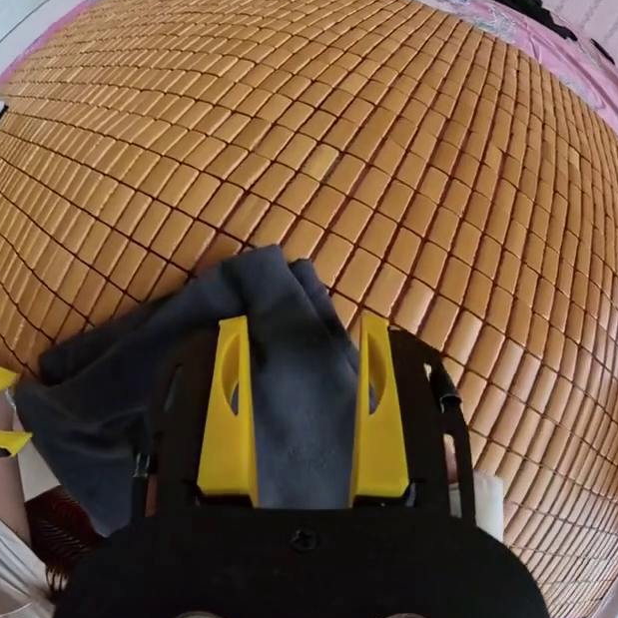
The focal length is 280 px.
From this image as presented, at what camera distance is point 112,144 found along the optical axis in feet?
0.75

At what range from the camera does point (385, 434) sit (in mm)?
68

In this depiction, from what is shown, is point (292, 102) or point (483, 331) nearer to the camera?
point (483, 331)

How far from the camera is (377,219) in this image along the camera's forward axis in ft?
0.73

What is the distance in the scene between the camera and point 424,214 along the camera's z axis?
22.7 centimetres

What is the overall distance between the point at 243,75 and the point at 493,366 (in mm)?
394

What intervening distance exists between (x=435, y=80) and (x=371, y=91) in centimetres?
10.3

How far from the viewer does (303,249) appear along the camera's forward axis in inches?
8.37

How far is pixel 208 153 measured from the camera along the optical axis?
0.749 ft

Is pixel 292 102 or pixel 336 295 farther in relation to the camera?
pixel 292 102

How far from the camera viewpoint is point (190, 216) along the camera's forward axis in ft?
0.70

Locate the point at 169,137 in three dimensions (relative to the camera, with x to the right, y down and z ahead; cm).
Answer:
(-14.0, -17.4, 23.1)

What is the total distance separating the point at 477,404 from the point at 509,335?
6.7cm

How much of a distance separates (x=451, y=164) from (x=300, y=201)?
0.535 feet

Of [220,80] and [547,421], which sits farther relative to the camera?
[220,80]

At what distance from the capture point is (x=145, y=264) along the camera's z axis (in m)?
0.20

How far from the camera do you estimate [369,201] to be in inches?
8.90

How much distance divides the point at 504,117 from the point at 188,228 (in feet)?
1.29

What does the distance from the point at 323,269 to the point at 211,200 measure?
0.11 m

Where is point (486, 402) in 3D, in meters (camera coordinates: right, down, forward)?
(0.147, 0.076, 0.196)

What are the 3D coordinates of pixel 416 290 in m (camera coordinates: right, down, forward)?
(0.086, -0.015, 0.212)
